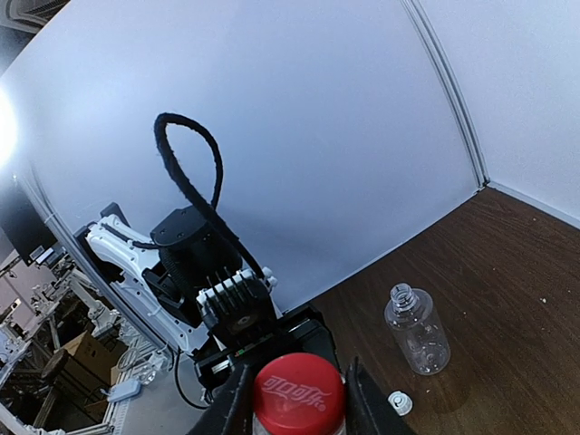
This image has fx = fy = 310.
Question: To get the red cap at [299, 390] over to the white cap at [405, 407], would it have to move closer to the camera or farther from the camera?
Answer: farther

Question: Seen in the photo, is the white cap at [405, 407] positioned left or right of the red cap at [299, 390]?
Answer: right

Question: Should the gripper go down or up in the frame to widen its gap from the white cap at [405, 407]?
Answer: up

